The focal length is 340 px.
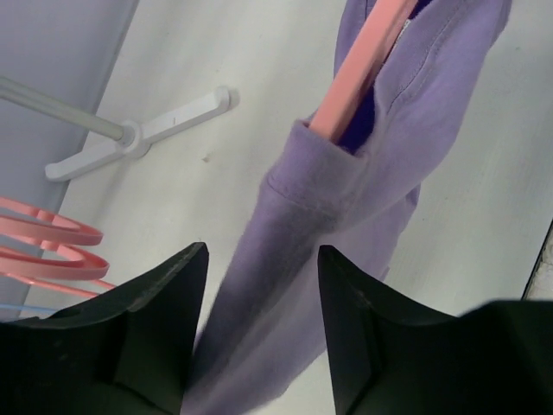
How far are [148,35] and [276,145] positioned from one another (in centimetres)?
33.1

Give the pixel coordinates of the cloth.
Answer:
[346, 199]

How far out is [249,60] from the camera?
1.684 feet

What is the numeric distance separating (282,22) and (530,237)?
432 millimetres

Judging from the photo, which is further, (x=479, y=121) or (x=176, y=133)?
(x=176, y=133)

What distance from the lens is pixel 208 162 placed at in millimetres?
517

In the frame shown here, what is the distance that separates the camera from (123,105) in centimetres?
59.1

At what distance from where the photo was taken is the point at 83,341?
0.056 meters

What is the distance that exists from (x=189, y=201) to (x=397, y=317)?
47.9cm

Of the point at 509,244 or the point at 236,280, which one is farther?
the point at 509,244

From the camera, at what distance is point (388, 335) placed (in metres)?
0.060

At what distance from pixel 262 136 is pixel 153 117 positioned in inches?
8.05

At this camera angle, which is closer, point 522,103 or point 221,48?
point 522,103

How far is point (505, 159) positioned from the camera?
15.05 inches

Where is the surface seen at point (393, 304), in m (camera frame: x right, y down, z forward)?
(0.029, 0.022, 0.081)

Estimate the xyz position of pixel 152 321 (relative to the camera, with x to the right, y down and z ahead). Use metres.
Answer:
(-0.031, 0.028, 0.087)

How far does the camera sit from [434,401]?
5.0 cm

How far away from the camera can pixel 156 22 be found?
586mm
